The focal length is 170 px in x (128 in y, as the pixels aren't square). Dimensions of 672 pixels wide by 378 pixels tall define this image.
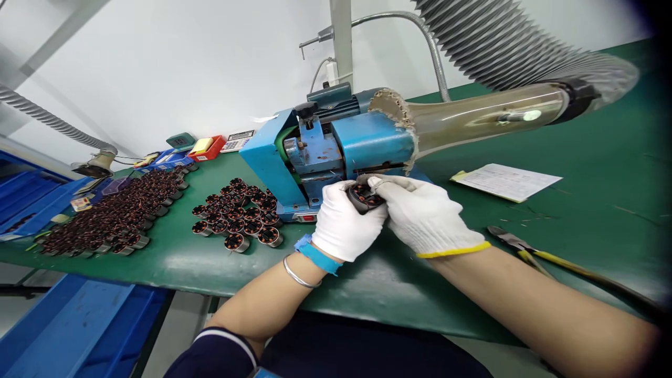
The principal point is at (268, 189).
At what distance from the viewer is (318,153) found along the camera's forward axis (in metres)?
0.246

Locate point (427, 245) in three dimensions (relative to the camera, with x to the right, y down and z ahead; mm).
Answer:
(159, 75, 166)

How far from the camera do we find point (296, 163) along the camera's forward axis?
0.776ft

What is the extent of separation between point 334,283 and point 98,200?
3.778 ft

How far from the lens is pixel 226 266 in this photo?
346 mm

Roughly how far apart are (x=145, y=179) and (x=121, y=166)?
22.93 inches

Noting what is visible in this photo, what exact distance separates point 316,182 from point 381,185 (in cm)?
9.3

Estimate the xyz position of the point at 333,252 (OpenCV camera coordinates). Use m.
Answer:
(0.080, 0.103, 0.203)

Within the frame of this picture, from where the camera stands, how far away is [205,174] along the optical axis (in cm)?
78.5

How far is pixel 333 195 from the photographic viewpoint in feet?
0.695

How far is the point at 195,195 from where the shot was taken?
69.1 centimetres

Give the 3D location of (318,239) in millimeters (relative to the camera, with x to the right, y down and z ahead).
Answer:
(67, 93, 226)

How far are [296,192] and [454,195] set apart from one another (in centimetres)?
29.0

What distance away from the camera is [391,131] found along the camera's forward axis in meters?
0.199

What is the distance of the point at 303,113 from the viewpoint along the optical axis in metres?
0.293

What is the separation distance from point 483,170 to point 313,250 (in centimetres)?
39.3

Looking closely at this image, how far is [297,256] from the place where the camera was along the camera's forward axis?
8.93 inches

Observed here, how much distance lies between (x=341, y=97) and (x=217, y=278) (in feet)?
1.909
